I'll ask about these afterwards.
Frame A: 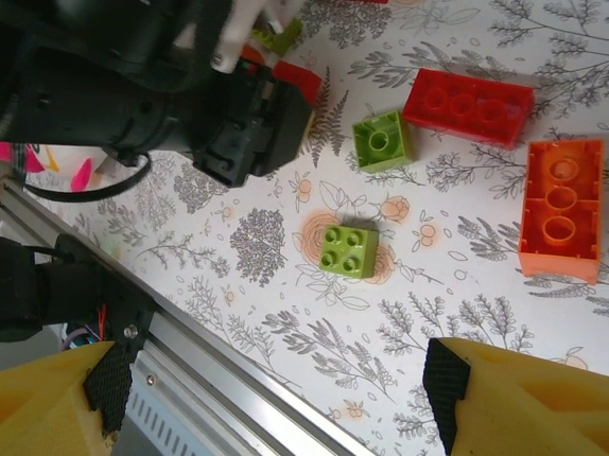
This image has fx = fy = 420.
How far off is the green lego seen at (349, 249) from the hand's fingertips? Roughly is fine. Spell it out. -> Eighteen centimetres
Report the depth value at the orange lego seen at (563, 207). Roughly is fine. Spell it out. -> Twenty centimetres
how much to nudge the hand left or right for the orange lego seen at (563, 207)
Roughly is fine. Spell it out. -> Right: fourteen centimetres
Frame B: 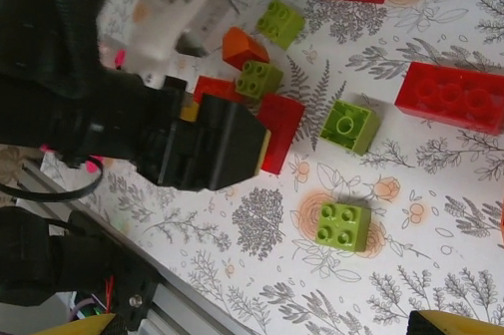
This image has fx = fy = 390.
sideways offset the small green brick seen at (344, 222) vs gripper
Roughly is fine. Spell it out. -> Right: six centimetres
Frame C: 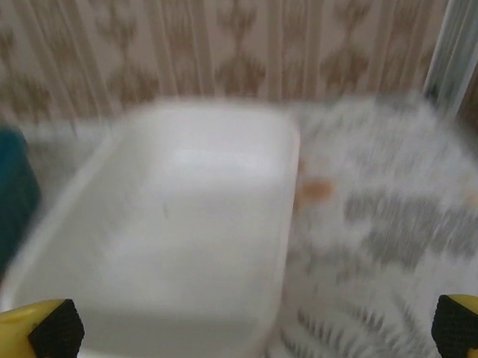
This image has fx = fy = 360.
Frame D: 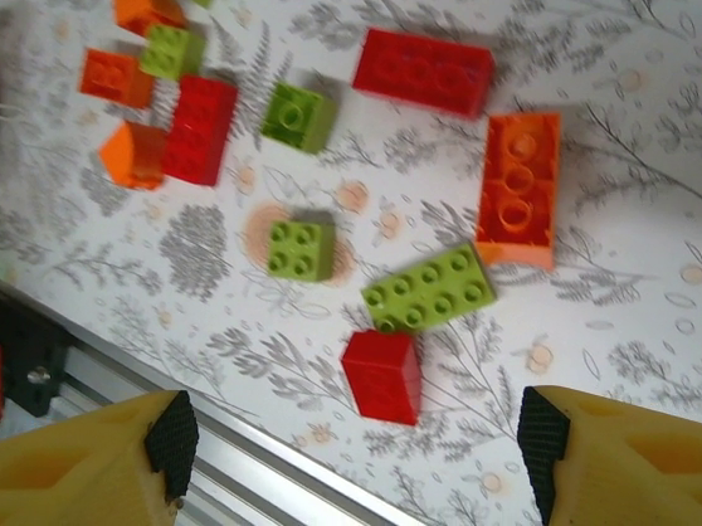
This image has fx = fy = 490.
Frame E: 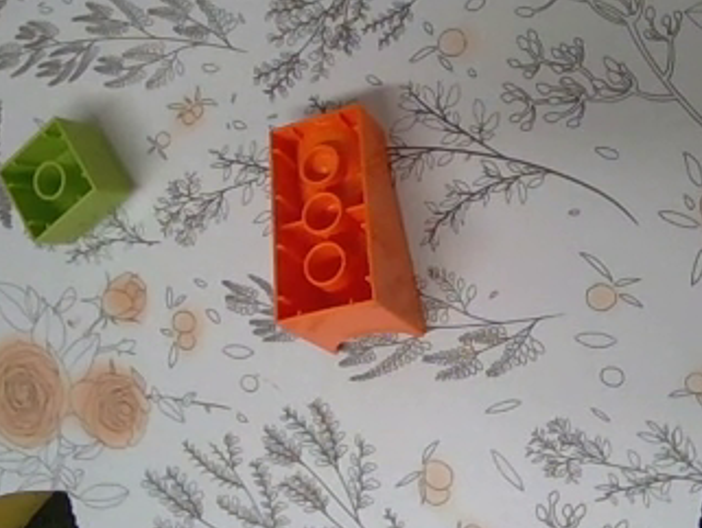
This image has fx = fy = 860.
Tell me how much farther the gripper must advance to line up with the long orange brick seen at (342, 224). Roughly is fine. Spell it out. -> Fifteen centimetres
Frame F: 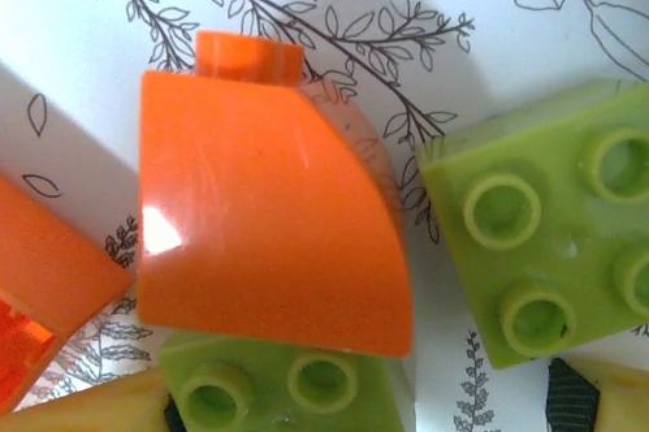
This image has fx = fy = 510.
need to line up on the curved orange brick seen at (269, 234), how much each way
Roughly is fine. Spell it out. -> Left: one centimetre; up: four centimetres
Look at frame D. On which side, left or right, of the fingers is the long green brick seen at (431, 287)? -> Right
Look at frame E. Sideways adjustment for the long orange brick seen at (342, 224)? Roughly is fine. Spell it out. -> Left: one centimetre
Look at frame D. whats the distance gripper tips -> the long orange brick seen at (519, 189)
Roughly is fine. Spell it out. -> Fifteen centimetres
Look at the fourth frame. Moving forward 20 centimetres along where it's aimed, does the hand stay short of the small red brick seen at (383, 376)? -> No
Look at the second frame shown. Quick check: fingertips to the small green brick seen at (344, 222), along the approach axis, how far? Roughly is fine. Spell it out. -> Sixteen centimetres
